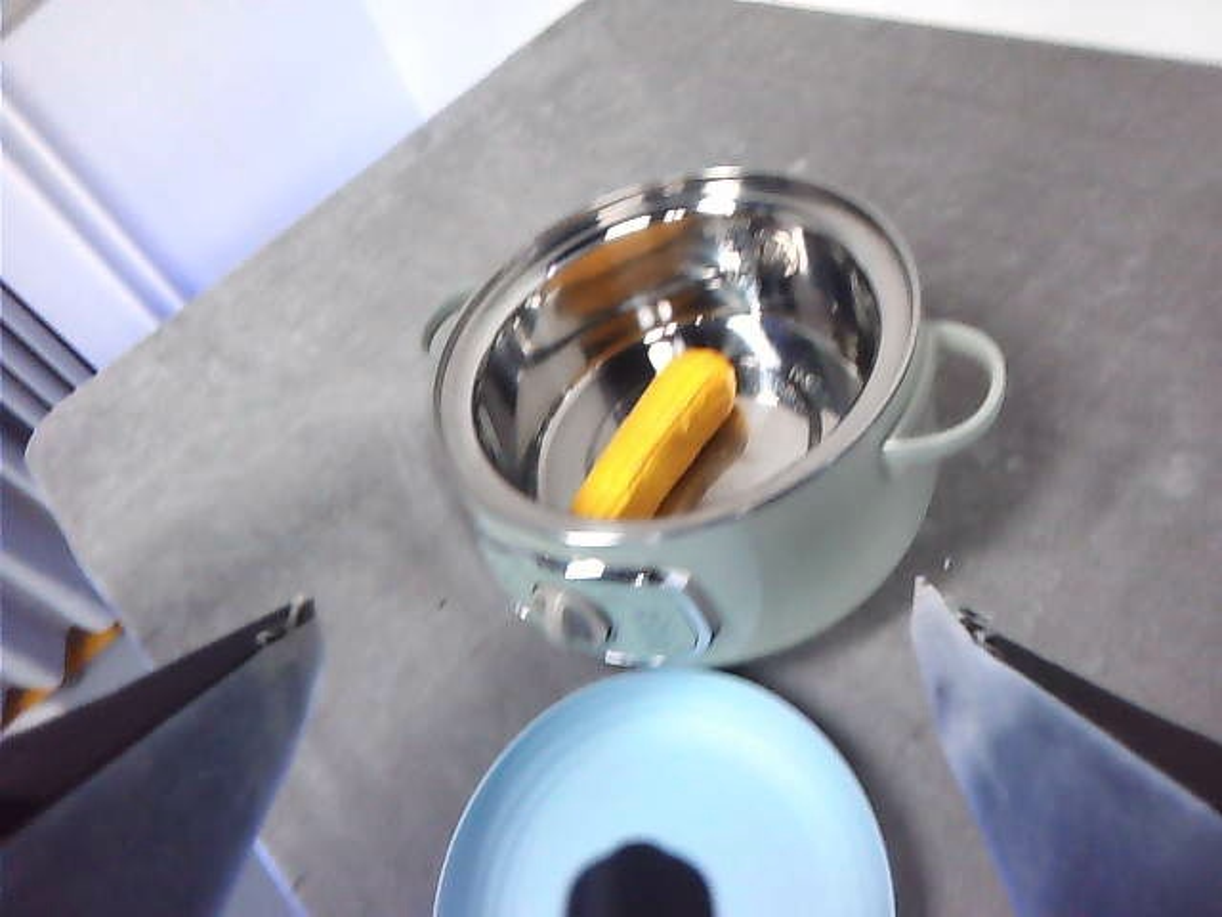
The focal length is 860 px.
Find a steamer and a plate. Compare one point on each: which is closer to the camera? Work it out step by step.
Steamer: at (764, 535), depth ≈ 34.8 cm
Plate: at (669, 803), depth ≈ 40.2 cm
Compare the depths: 34.8 < 40.2
Answer: steamer
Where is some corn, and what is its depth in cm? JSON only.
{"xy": [659, 436], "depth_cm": 44.2}
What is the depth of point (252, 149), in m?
1.394
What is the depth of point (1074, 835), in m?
0.093
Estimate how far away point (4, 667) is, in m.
1.402
